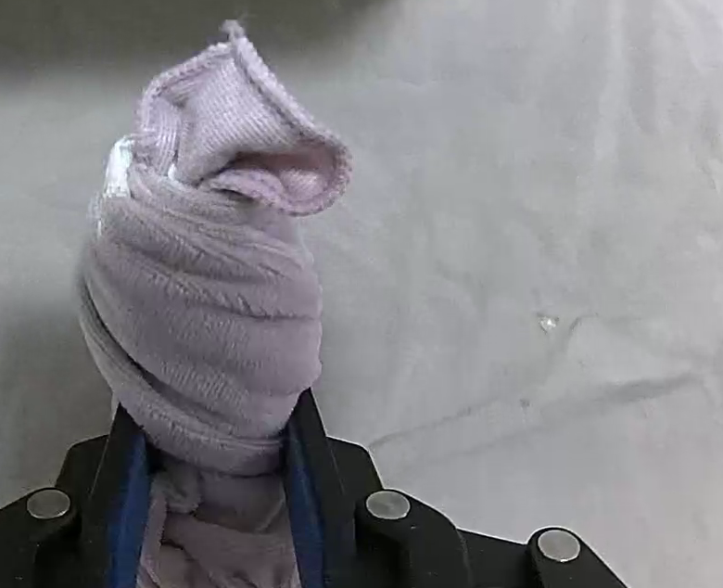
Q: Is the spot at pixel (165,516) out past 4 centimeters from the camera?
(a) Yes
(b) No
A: (a)
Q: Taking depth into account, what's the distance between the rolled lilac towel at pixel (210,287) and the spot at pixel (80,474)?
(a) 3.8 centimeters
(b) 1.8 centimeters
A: (a)
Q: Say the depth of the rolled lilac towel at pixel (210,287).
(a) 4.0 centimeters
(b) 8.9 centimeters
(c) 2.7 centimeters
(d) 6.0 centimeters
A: (b)
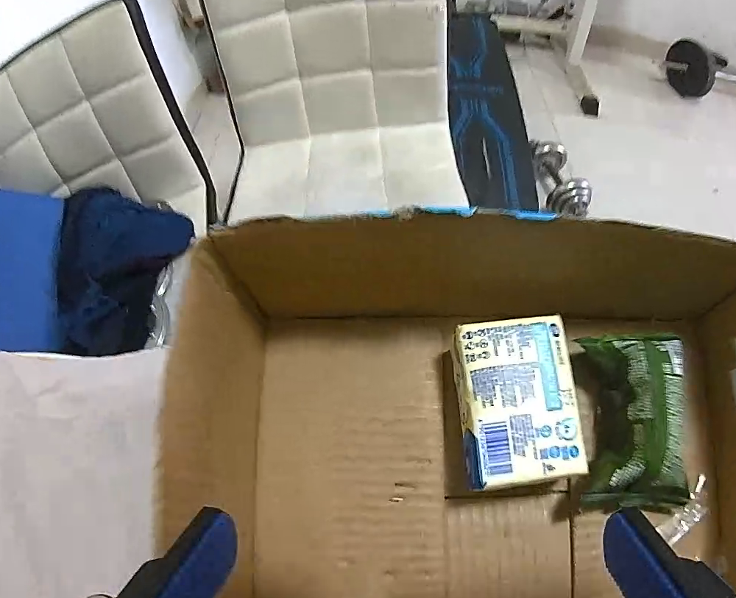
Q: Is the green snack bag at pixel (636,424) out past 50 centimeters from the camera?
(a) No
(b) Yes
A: (a)
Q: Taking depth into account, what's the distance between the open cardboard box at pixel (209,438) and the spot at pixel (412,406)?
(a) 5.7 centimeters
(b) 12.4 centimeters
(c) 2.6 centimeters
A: (b)
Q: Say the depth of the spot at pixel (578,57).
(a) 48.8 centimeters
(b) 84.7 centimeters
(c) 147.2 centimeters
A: (c)
